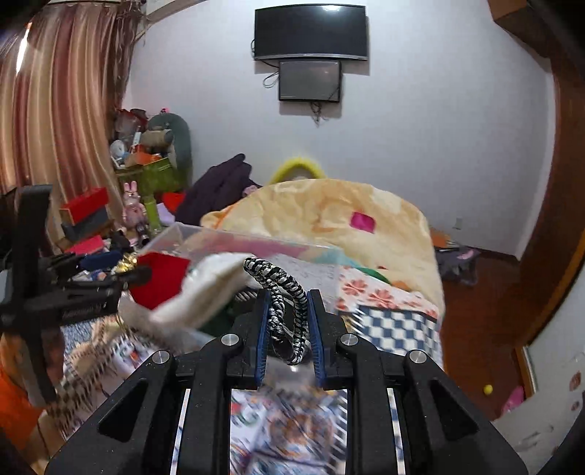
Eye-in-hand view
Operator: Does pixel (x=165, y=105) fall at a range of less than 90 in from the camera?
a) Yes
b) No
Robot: a)
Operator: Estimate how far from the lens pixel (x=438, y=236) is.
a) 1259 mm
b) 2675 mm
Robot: a)
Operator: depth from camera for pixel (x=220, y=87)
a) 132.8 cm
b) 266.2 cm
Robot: a)
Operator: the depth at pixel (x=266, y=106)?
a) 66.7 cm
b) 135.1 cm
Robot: b)
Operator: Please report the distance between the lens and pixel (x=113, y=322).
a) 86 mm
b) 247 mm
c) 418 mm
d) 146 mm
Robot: b)
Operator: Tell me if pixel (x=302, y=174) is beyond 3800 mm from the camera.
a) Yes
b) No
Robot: b)
